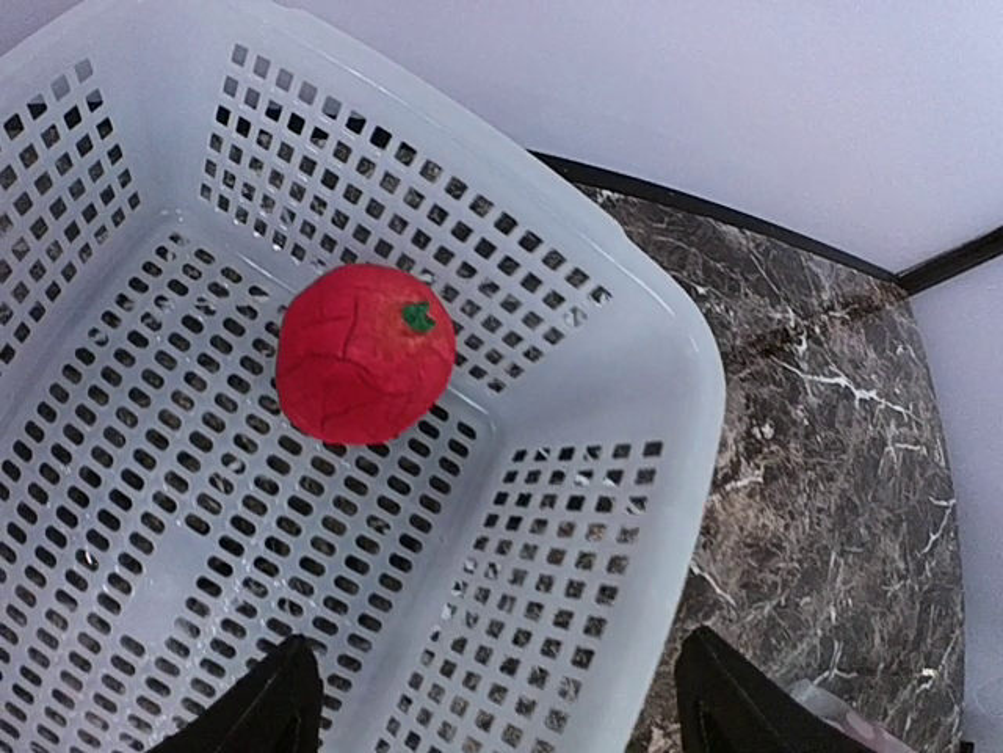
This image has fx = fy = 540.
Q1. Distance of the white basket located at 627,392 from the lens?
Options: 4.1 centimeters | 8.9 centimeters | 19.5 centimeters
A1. 19.5 centimeters

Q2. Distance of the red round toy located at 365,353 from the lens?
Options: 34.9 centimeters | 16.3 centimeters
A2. 16.3 centimeters

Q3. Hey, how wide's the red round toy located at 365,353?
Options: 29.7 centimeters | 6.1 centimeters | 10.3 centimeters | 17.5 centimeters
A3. 6.1 centimeters

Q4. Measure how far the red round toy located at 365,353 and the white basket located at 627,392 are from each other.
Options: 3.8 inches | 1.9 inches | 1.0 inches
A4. 3.8 inches

